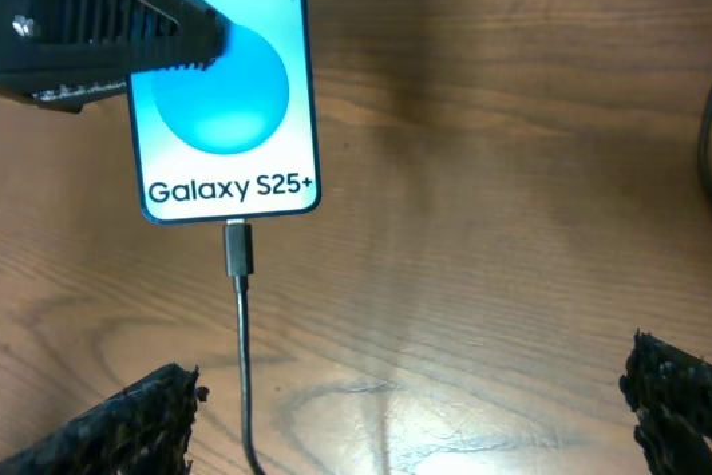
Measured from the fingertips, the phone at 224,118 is 13.7 cm away.
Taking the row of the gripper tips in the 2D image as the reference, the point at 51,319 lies above it.
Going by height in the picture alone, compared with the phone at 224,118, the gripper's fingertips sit lower.
